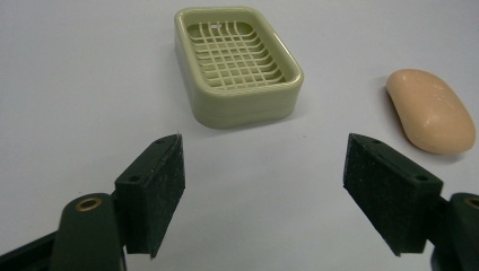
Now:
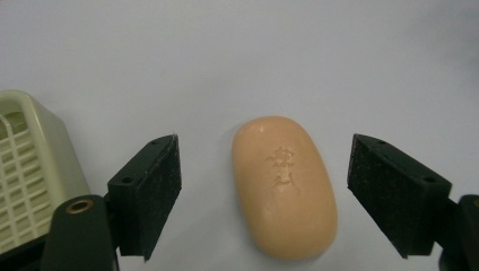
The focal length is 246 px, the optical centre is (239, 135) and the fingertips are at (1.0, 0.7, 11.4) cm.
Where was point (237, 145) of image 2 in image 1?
[392, 84]
